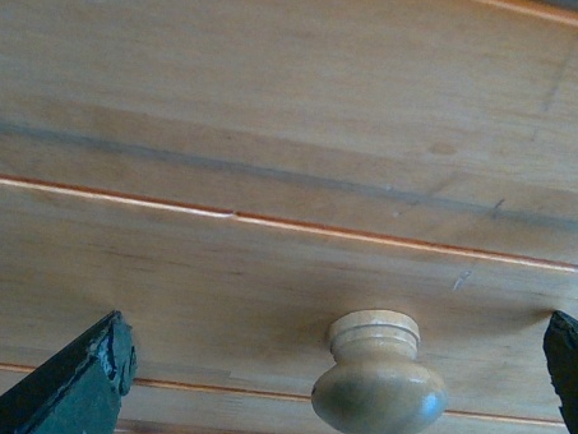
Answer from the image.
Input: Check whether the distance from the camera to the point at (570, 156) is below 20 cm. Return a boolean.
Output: True
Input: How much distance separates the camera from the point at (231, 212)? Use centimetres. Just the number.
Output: 7.9
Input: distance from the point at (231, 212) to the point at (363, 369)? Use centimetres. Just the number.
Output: 3.7
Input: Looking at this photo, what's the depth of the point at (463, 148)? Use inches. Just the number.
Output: 2.7
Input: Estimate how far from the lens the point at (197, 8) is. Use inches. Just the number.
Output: 2.1
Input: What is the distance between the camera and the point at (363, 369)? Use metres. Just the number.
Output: 0.090
